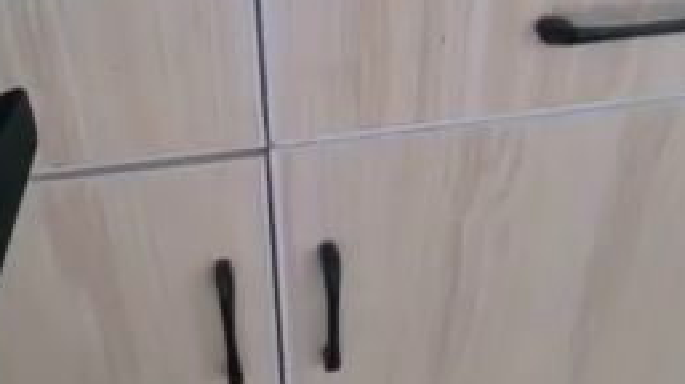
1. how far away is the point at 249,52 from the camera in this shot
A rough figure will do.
492 millimetres, roughly.
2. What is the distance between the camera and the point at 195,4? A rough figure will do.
The point at 195,4 sits about 463 millimetres away.
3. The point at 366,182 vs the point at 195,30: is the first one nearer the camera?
no
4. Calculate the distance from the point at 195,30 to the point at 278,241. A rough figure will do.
approx 182 millimetres
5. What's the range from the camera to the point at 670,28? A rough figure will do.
It's roughly 533 millimetres from the lens.
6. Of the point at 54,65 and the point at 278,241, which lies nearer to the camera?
The point at 54,65 is nearer the lens.
